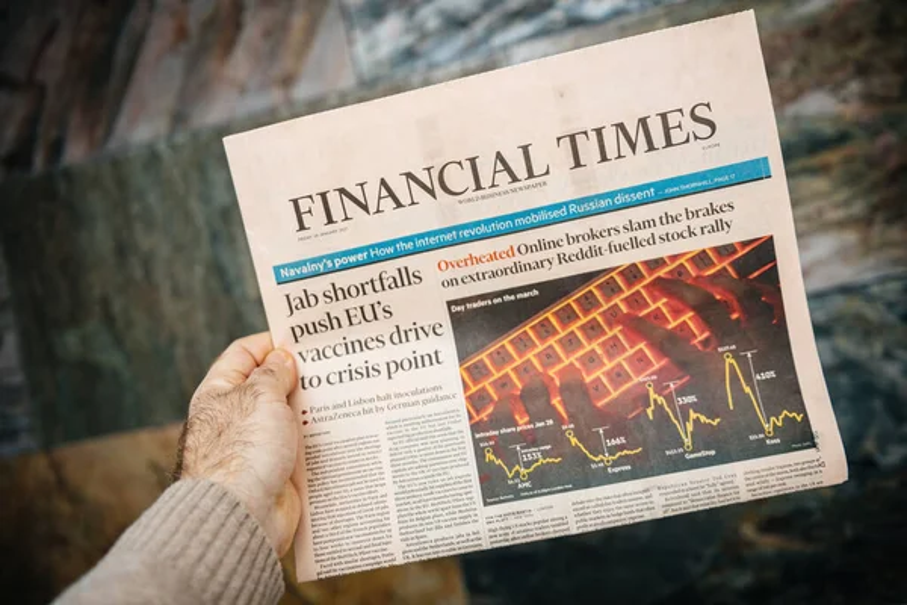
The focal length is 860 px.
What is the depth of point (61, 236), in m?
0.694
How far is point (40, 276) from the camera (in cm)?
69.8
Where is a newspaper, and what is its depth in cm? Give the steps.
Location: (538, 303)
Endpoints: (298, 366), (792, 230)
Size in the image = √((792 − 298)² + (366 − 230)²) = 512 px
True size ≈ 36.0 cm
Depth = focal length × true size ÷ size in the image = 860 × 36.0 ÷ 512 = 60.5 cm
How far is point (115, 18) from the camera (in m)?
0.686
